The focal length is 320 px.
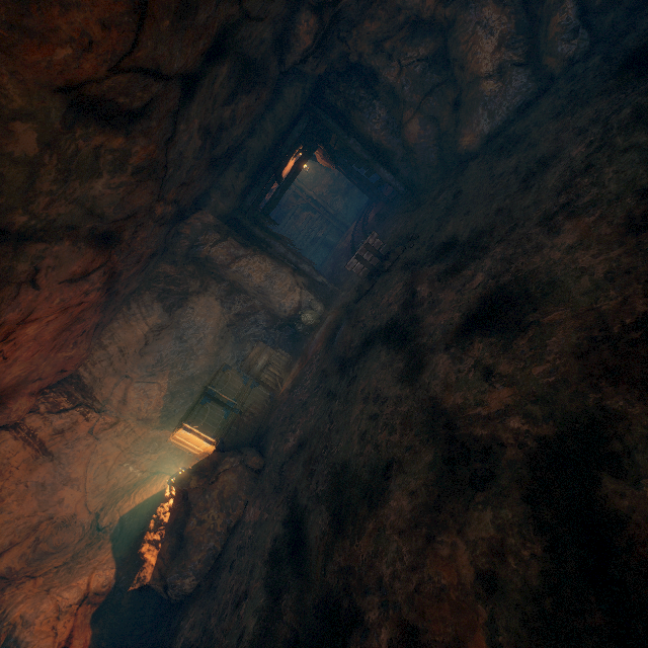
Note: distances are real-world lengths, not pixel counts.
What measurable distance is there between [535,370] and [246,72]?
7545 mm

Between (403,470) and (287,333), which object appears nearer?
(403,470)

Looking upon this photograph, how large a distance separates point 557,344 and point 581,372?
1.15 ft

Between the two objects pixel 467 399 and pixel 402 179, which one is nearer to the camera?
pixel 467 399

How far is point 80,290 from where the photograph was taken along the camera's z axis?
19.4ft

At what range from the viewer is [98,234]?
18.3 feet

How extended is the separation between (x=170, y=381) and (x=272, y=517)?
272 inches

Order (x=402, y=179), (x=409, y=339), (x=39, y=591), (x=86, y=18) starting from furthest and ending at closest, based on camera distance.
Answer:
(x=402, y=179)
(x=39, y=591)
(x=409, y=339)
(x=86, y=18)

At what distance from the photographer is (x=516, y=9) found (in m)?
6.65

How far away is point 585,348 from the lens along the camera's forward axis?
259cm

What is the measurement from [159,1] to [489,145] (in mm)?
6994

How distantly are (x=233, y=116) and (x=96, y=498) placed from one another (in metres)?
10.4

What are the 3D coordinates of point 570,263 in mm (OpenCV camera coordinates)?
(2467, -603, 3242)

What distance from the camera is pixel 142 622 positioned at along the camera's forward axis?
6.93m

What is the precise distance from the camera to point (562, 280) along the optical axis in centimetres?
321

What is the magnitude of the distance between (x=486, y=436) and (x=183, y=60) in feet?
17.0

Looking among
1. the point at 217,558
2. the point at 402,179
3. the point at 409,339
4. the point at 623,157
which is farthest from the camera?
the point at 402,179

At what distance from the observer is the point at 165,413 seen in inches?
429

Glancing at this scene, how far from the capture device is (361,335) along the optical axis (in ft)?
22.0

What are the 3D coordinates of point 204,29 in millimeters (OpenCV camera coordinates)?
(-1395, -3420, 3768)

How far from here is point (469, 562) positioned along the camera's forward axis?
230 cm

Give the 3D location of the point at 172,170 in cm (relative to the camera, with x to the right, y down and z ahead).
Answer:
(-289, -292, 618)
